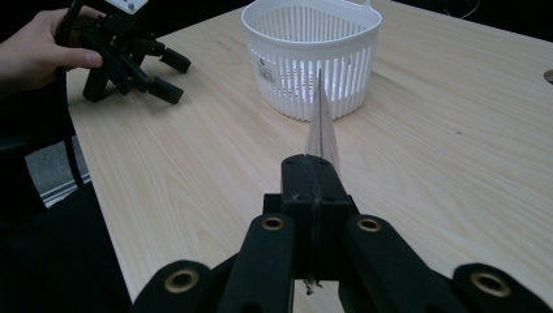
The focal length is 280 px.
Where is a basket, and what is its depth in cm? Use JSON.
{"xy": [311, 55], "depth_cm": 26.5}
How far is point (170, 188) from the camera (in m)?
0.29
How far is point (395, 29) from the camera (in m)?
0.47
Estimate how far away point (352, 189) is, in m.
0.27
